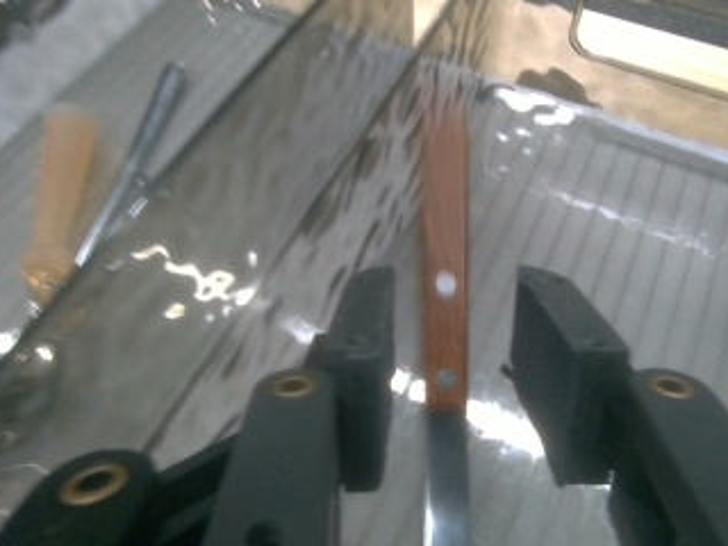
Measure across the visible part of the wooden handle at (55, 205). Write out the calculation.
True size ≈ 1.5 cm
Edge pixels: (36, 202), (76, 209)
Size in the image = √((76 − 36)² + (209 − 202)²) = 41 px
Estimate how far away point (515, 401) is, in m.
0.17
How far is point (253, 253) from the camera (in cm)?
18.2
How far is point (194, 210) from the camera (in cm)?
14.2
